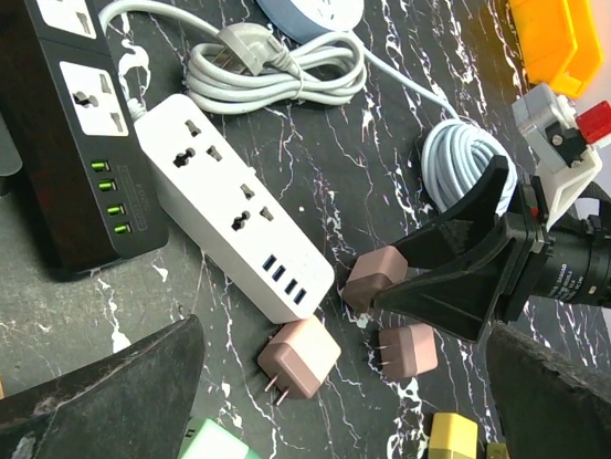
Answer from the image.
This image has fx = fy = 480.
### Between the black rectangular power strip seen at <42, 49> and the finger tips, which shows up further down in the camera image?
the finger tips

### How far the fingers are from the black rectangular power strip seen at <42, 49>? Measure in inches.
7.3

